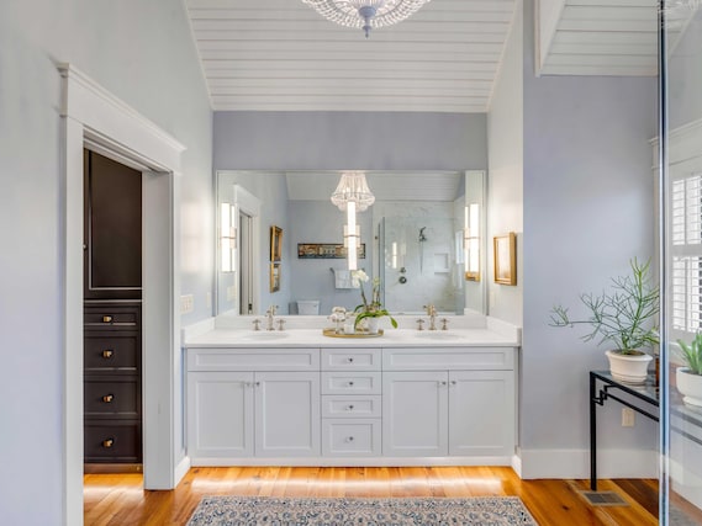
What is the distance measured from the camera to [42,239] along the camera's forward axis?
1596 mm

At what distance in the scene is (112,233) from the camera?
2.88 m

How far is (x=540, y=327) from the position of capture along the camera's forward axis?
111 inches

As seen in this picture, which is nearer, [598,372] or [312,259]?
[598,372]

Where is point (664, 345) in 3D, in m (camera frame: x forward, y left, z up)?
(1.37, -0.97, -0.26)

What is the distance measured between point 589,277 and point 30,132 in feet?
9.71

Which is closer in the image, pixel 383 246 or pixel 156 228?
pixel 156 228

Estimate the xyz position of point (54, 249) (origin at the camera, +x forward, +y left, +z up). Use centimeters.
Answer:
(166, 110, 5)

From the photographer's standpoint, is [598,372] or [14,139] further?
[598,372]

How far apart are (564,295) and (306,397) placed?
179cm

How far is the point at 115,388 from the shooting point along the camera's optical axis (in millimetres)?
2839

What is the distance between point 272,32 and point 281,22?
0.10 m

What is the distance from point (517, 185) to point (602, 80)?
0.84 metres

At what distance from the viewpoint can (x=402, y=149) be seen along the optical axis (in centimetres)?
346

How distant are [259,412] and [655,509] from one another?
2.38m

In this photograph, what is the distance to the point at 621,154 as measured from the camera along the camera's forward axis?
2.82 m

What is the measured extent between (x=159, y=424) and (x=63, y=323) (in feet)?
4.11

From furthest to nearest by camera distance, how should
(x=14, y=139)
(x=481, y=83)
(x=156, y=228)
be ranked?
(x=481, y=83), (x=156, y=228), (x=14, y=139)

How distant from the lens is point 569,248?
2817mm

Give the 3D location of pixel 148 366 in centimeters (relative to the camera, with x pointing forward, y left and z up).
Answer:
(272, 123, -63)

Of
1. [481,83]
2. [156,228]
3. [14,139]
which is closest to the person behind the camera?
[14,139]

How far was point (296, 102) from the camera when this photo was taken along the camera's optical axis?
11.2 feet

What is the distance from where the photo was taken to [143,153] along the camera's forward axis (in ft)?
7.60
